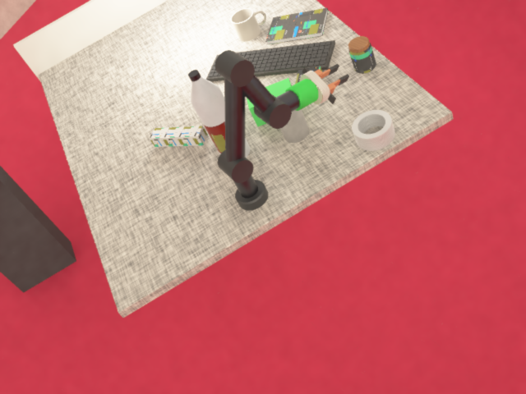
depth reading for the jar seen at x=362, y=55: 194 centimeters
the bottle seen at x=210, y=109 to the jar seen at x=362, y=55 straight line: 49 centimeters
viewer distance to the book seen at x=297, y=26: 226 centimeters
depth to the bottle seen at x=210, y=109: 179 centimeters
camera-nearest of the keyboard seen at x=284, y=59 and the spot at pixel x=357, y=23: the keyboard seen at x=284, y=59
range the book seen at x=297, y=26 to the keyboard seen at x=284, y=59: 17 centimeters
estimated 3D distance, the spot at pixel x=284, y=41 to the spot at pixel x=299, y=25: 7 centimeters
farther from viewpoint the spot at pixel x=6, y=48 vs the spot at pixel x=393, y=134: the spot at pixel x=6, y=48
